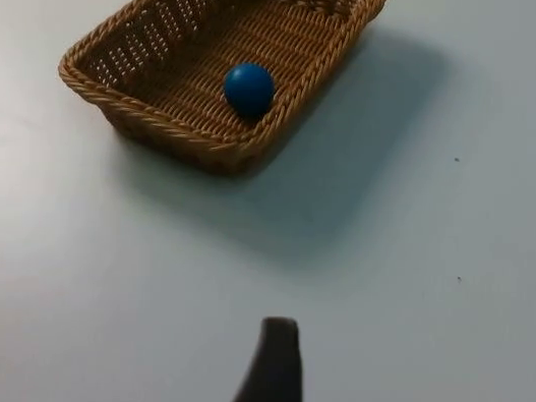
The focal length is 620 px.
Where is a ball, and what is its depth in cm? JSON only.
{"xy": [248, 89], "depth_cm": 53.5}
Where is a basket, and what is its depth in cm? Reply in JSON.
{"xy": [143, 117], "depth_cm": 48.2}
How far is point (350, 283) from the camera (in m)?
0.45
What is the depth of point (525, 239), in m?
0.47
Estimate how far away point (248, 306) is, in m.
0.43
